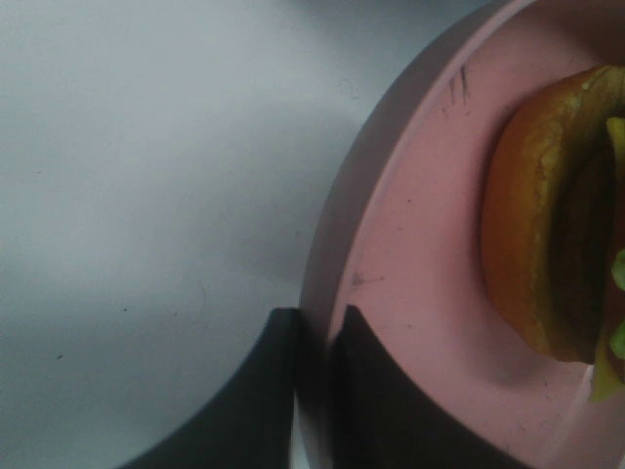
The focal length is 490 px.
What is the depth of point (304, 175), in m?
0.291
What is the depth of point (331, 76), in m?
0.291
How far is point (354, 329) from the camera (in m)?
0.102
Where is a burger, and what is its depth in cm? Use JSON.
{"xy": [546, 225], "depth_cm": 14.7}
